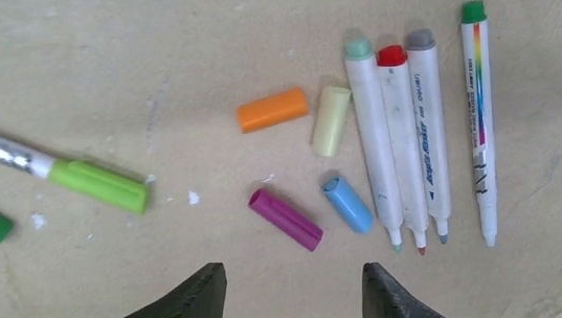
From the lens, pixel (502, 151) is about 22.3 centimetres away.
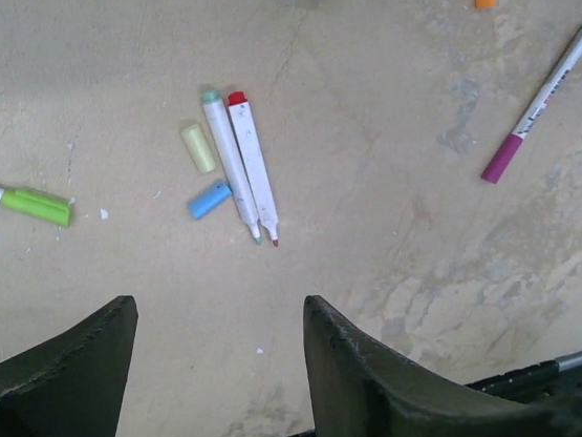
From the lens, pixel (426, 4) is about 32.6 centimetres away.
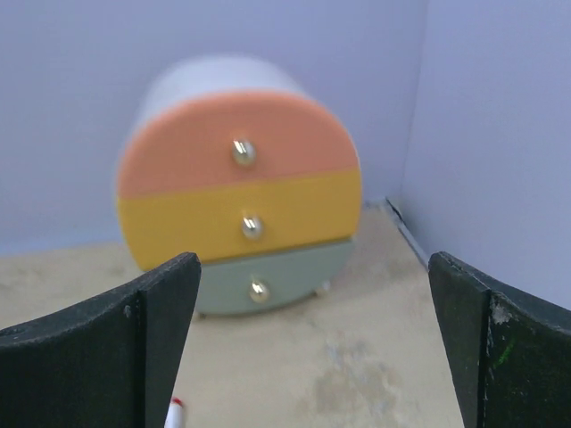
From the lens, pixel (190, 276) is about 14.2 centimetres away.
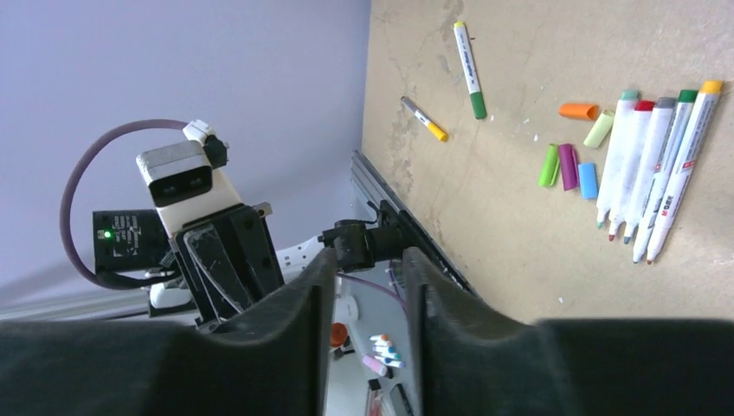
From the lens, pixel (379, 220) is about 75.2 centimetres away.
